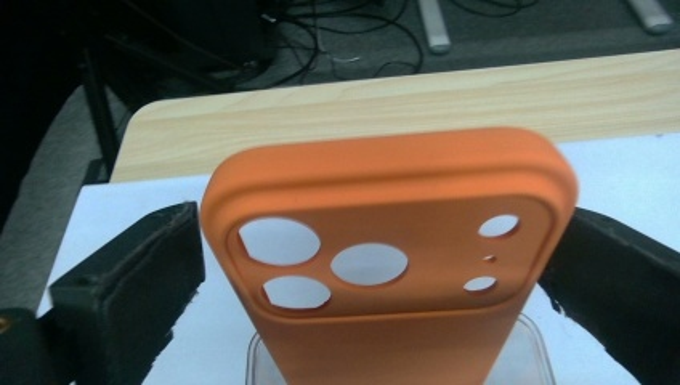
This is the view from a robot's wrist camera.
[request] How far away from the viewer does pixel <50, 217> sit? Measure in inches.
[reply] 43.2 in
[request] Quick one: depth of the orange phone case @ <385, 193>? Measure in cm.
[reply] 5.5 cm
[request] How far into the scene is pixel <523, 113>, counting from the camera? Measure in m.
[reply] 0.278 m
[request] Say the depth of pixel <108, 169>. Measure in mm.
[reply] 1073 mm
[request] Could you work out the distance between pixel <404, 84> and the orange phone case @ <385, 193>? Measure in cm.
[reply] 27.2 cm
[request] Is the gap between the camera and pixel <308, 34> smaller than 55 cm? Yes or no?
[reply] no
